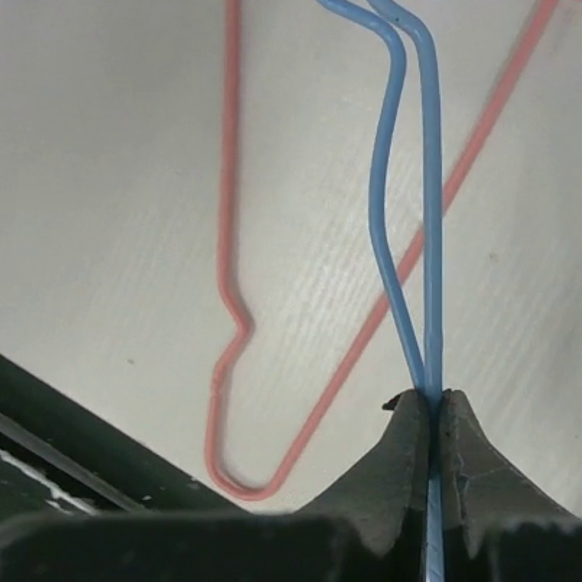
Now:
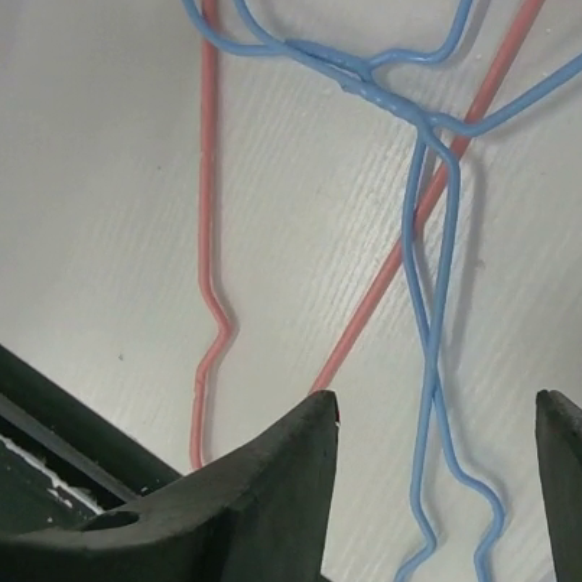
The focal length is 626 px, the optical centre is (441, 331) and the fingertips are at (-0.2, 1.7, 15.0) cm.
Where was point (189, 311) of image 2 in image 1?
[205, 313]
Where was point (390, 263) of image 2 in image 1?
[408, 259]
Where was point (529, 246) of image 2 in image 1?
[539, 240]
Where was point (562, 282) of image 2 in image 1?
[571, 271]
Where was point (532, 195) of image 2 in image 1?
[540, 194]
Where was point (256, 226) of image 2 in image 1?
[275, 226]
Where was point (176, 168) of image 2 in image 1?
[194, 174]
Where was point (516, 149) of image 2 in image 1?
[525, 153]
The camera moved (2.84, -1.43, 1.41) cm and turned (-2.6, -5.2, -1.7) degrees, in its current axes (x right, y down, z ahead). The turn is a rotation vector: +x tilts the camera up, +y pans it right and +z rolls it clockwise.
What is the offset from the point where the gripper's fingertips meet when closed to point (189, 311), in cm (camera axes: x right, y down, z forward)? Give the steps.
Same point in image 1: (205, 313)
Lens distortion: small
Corrected for the turn = (205, 313) rotated by (2.6, 5.2, 1.7) degrees = (268, 279)
Shift in x = 268 - 189 = 79 px
Pixels from centre = 268 - 441 = -173 px
Depth = (focal length × move right - pixels from centre × move ahead) / shift = (626 × 2.84 - (-173) × 1.41) / 79 = (1777.84 - (-243.93)) / 79 = 2021.77 / 79 = 25.6 cm
Right of the camera = (x - centre x) × depth / focal length = (189 - 441) × 25.6 / 626 = -10.3 cm
Down from the camera = (y - centre y) × depth / focal length = (311 - 331) × 25.6 / 626 = -0.8 cm
From the fingertips = (right, down, depth) - fingertips = (-10.3, -0.8, 25.6) - (-0.2, 1.7, 15.0) = (-10.1, -2.5, 10.6) cm
Between the fingers? no
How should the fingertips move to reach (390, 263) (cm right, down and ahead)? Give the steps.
Same point in image 1: (408, 259)
Lens distortion: small
Corrected for the turn = (408, 259) rotated by (2.6, 5.2, 1.7) degrees = (467, 230)
Shift in x = 467 - 390 = 77 px
Pixels from centre = 467 - 441 = 26 px
Depth = (focal length × move right - pixels from centre × move ahead) / shift = (626 × 2.84 - 26 × 1.41) / 77 = (1777.84 - 36.66) / 77 = 1741.18 / 77 = 22.6 cm
Right of the camera = (x - centre x) × depth / focal length = (390 - 441) × 22.6 / 626 = -1.8 cm
Down from the camera = (y - centre y) × depth / focal length = (263 - 331) × 22.6 / 626 = -2.5 cm
From the fingertips = (right, down, depth) - fingertips = (-1.8, -2.5, 22.6) - (-0.2, 1.7, 15.0) = (-1.6, -4.2, 7.6) cm
Between the fingers? no
